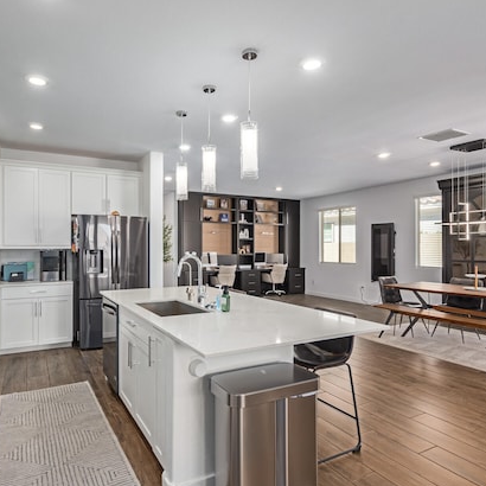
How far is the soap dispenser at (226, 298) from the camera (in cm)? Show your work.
Edge pixels: (225, 285), (225, 312)
Actual size ≈ 19.2 cm
Size in the image = 312 − 285 = 27 px
Focal length ≈ 370 px
Depth = focal length × actual size ÷ size in the image = 370 × 19.2 ÷ 27 = 263.1 cm
